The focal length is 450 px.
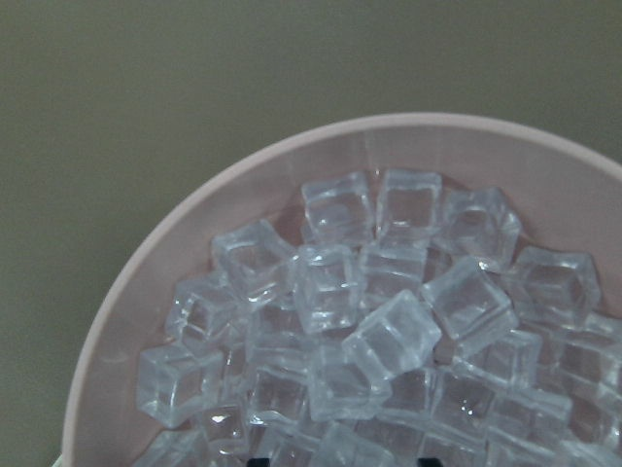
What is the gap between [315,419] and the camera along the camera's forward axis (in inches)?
6.38

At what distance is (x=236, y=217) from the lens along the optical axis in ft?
0.496

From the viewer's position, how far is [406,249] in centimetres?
15.7

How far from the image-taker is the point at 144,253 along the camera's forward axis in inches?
5.18

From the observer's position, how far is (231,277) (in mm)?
157

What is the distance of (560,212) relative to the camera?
143mm

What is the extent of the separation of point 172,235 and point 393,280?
0.074 m

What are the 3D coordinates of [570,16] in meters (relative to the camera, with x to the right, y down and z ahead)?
(0.128, -0.109, 0.222)

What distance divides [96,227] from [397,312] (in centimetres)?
17.3

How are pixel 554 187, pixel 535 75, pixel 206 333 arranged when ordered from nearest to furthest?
pixel 554 187, pixel 206 333, pixel 535 75

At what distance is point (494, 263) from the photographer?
157mm

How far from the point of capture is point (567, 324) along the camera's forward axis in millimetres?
156

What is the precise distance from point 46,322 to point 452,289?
0.212 meters

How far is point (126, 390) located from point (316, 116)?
154mm

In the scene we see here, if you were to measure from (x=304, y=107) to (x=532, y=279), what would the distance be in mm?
138

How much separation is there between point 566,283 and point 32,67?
0.930 feet

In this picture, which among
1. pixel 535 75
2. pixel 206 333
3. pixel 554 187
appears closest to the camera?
pixel 554 187

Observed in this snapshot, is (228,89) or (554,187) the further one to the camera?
(228,89)

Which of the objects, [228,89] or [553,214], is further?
[228,89]

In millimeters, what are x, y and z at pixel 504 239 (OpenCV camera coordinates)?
(67, 1, 157)

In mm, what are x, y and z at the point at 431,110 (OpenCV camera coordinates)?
(61, -63, 228)

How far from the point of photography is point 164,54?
0.243 metres

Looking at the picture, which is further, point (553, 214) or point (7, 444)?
point (7, 444)
